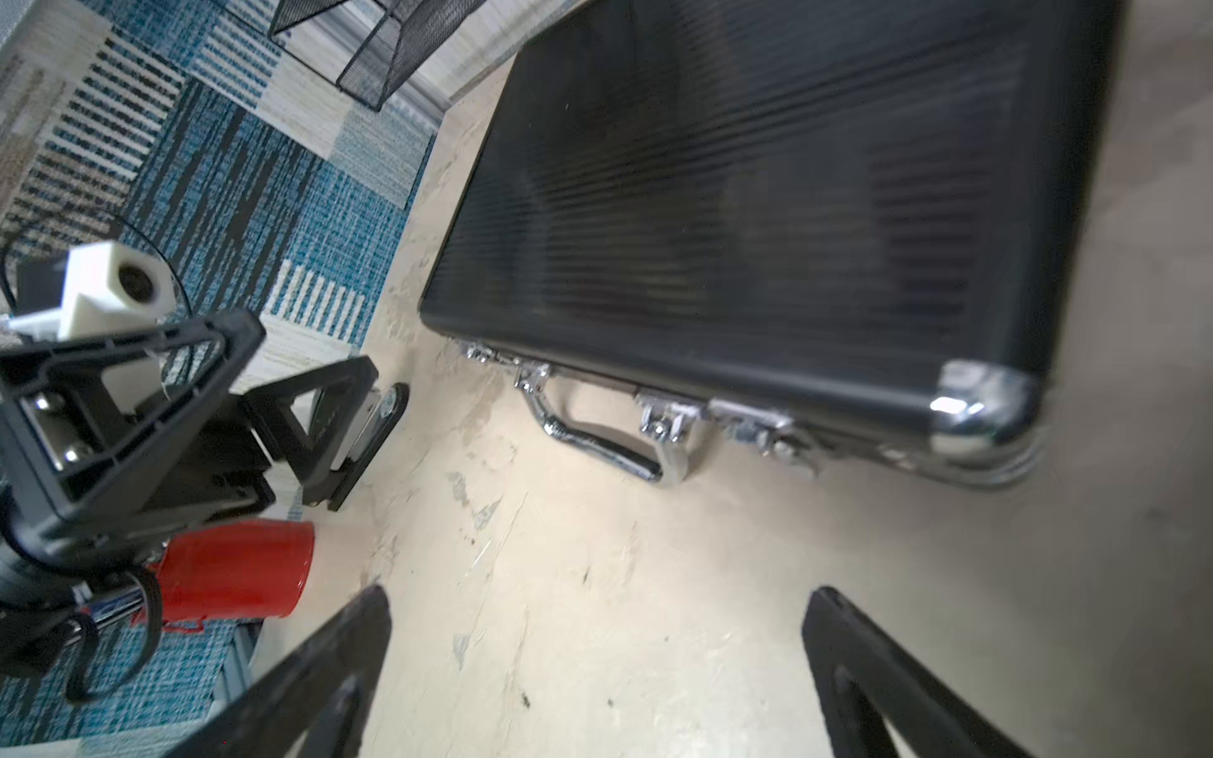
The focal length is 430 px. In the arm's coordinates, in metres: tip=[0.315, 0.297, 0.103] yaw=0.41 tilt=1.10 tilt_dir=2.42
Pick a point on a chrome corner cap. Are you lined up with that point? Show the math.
Chrome corner cap: at (987, 398)
Spot straight below the gripper: (764, 617)
Offset right in the picture: about 0.077 m
Offset up in the picture: about 0.035 m
Picture right, in the arm's axes = (cos(yaw), sin(yaw)) = (cos(0.41), sin(0.41)) = (0.917, 0.399)
Picture up, in the arm's axes = (-sin(yaw), cos(yaw)) = (-0.399, 0.917)
Move = offset right * picture right + offset up * picture up = 0.077 * (0.917, 0.399) + 0.035 * (-0.399, 0.917) = (0.057, 0.063) m
Goal = tip + move = (0.315, 0.297) + (0.057, 0.063) = (0.372, 0.360) m
Distance to move = sqrt(0.057^2 + 0.063^2) = 0.085 m
Lined up (within 0.02 m)? 0.085 >= 0.02, so no
